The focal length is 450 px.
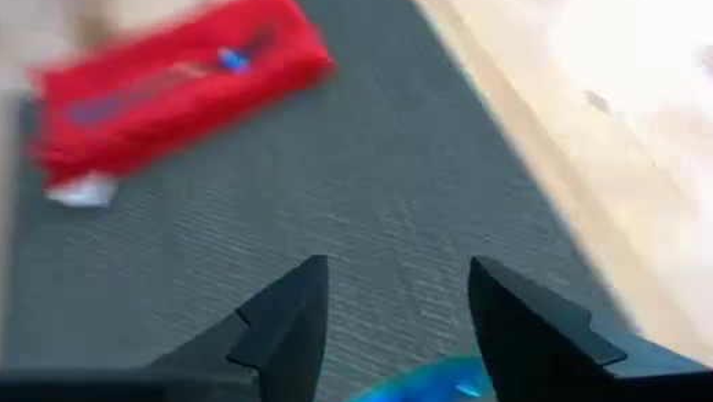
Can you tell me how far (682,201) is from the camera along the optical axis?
0.820 ft

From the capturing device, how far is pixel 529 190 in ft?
0.889

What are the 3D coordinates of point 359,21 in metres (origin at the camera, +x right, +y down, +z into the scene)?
(0.003, -0.149, 0.371)

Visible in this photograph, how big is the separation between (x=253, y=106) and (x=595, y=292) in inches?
10.35

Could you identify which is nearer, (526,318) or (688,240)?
(526,318)

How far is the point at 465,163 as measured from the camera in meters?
0.288

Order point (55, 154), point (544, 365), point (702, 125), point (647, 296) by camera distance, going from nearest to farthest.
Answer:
point (544, 365)
point (647, 296)
point (702, 125)
point (55, 154)

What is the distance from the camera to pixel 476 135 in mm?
297

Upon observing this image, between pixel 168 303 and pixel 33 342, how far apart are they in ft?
0.299

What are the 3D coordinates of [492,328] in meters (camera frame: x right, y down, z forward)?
(0.028, 0.026, 0.090)

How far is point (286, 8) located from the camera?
364 millimetres

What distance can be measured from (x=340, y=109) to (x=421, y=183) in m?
0.088

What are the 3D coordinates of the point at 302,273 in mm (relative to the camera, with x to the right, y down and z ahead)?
(-11, 15, 92)

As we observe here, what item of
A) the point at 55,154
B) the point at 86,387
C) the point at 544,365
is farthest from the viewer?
the point at 55,154

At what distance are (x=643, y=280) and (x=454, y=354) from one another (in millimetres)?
110

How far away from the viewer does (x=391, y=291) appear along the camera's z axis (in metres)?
0.257

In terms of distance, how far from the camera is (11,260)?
319 millimetres

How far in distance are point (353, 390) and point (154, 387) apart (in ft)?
0.715

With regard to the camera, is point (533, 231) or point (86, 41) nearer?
point (533, 231)

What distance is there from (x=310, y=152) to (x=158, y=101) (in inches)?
4.88

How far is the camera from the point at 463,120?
0.304 metres

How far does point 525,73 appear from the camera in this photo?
0.314m

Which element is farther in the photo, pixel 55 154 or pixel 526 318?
pixel 55 154
